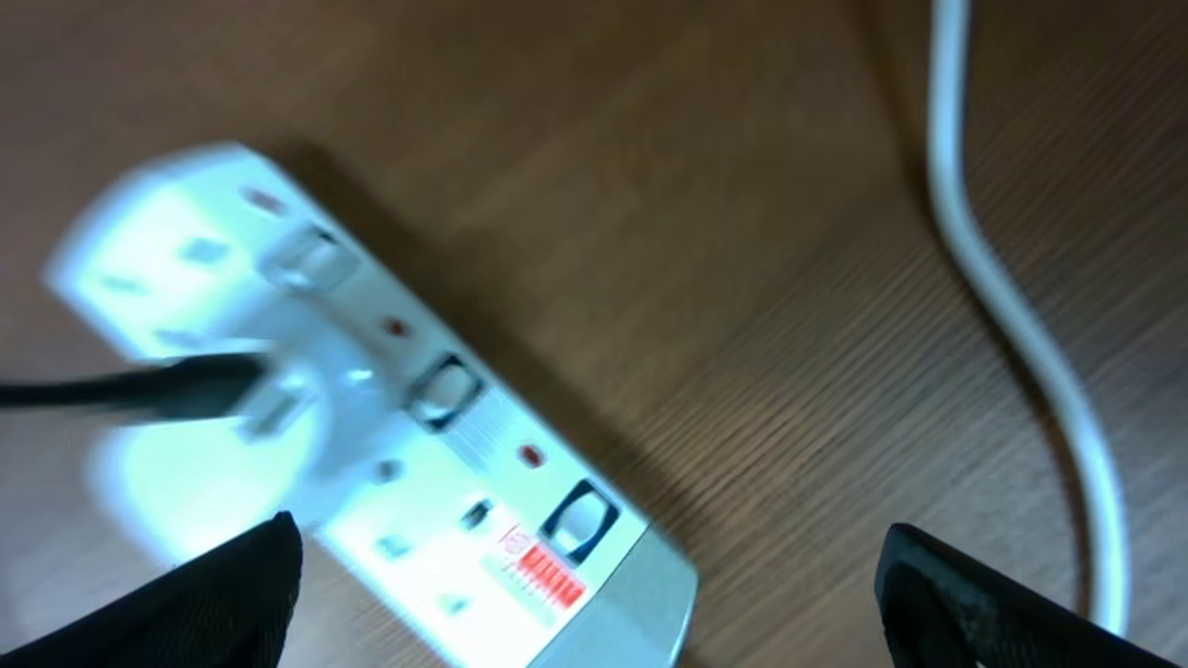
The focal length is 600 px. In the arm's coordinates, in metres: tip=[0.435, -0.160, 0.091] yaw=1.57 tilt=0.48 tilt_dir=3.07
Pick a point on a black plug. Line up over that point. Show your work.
Black plug: pixel (158, 388)
Spot straight below the gripper: (578, 465)
Gap right in the picture ≈ -0.084 m
Gap up in the picture ≈ 0.024 m
Picture right, in the arm's axes = (cos(yaw), sin(yaw)) = (cos(1.57), sin(1.57)) = (0.001, 1.000)
Picture up, in the arm's axes = (-sin(yaw), cos(yaw)) = (-1.000, 0.001)
Move = gap right · picture right + gap up · picture up = -0.084 · (0.001, 1.000) + 0.024 · (-1.000, 0.001) = (-0.024, -0.084) m
Target = tip + move = (0.435, -0.160) + (-0.024, -0.084) = (0.411, -0.244) m
Length of the move = √((-0.024)² + (-0.084)²) = 0.087 m
Lined up before moving (within 0.02 m)? 0.087 ≥ 0.02, so no
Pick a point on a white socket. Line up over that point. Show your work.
White socket: pixel (372, 462)
Spot straight below the gripper: (578, 465)
Gap right in the picture ≈ -0.057 m
Gap up in the picture ≈ 0.002 m
Picture right, in the arm's axes = (cos(yaw), sin(yaw)) = (cos(1.57), sin(1.57)) = (0.001, 1.000)
Picture up, in the arm's axes = (-sin(yaw), cos(yaw)) = (-1.000, 0.001)
Move = gap right · picture right + gap up · picture up = -0.057 · (0.001, 1.000) + 0.002 · (-1.000, 0.001) = (-0.002, -0.057) m
Target = tip + move = (0.435, -0.160) + (-0.002, -0.057) = (0.433, -0.217) m
Length of the move = √((-0.002)² + (-0.057)²) = 0.057 m
Lined up before moving (within 0.02 m)? 0.057 ≥ 0.02, so no
